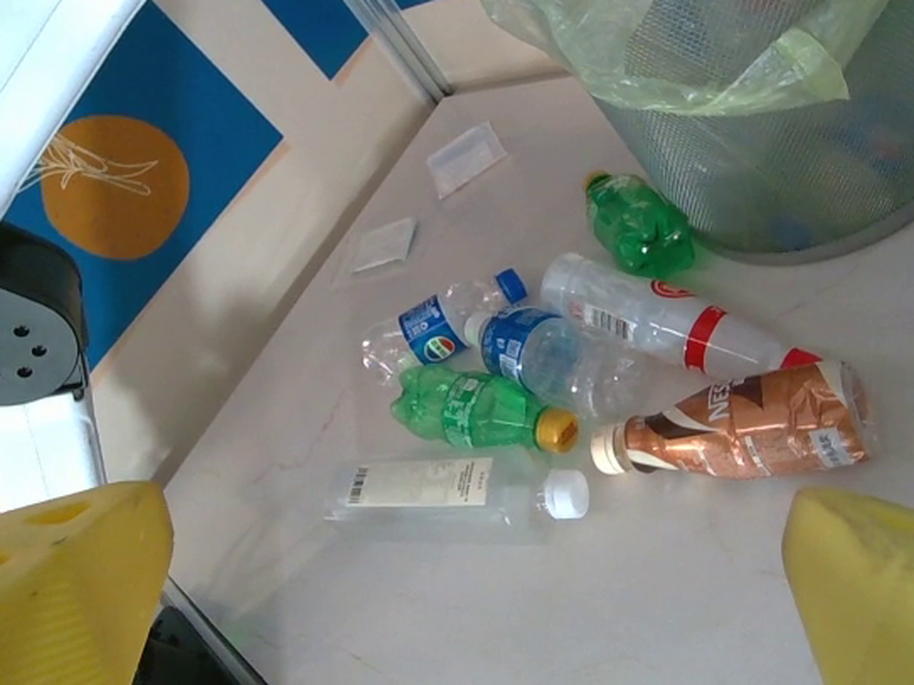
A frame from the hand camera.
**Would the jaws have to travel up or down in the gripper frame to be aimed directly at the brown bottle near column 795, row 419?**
Move down.

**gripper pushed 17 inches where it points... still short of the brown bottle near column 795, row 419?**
No

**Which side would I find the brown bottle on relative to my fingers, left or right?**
Should be right.

